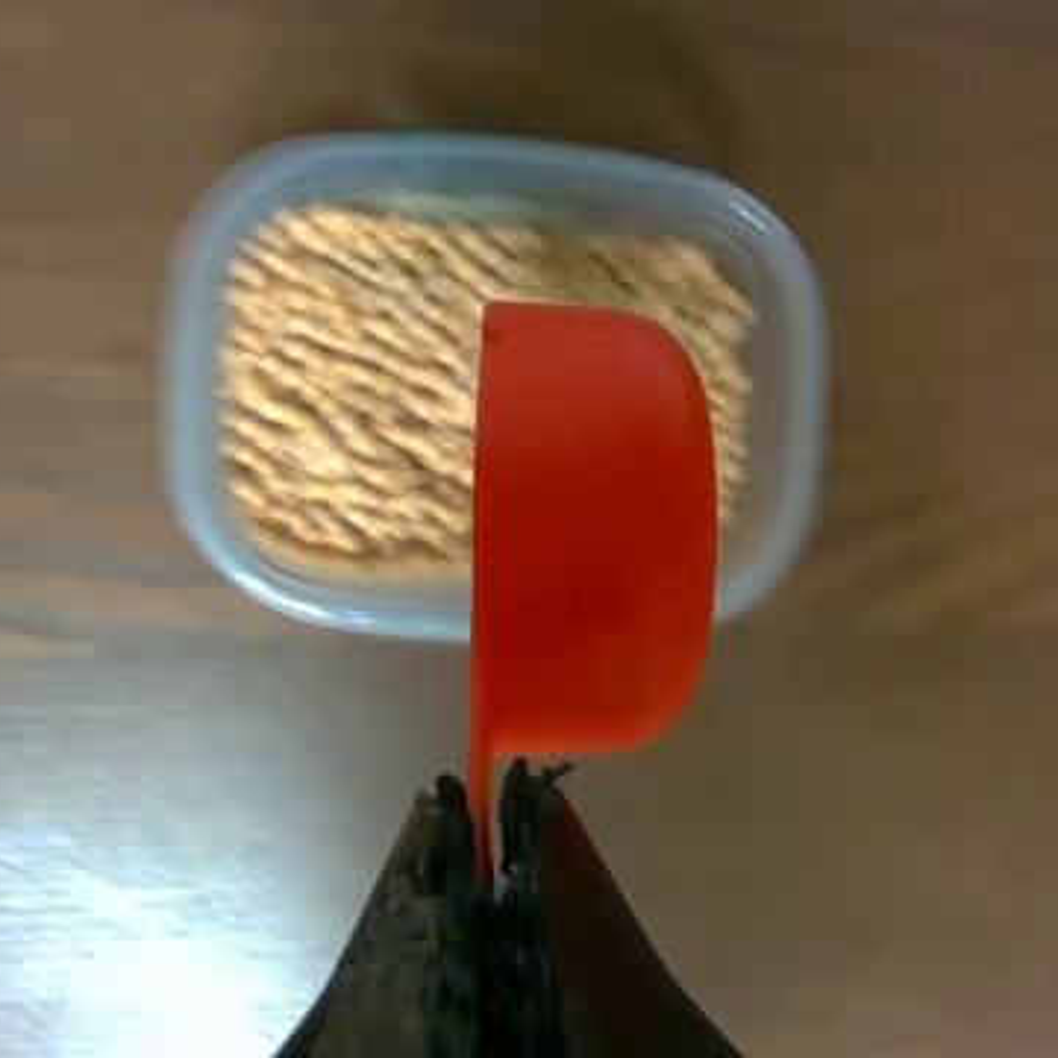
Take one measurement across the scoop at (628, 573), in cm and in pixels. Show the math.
Physical size ≈ 2.6 cm
Opposite edges: (475, 571), (713, 575)
Size in the image = √((713 - 475)² + (575 - 571)²) = 238 px
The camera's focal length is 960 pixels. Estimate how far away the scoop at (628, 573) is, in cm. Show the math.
Depth = focal length · physical size / size in the image = 960 · 2.6 / 238 = 10.5 cm
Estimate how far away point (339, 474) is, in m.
0.244
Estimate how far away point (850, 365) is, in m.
0.325
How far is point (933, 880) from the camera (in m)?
0.348
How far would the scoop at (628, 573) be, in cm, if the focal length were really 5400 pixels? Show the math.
Depth = focal length · physical size / size in the image = 5400 · 2.6 / 238 = 59.0 cm
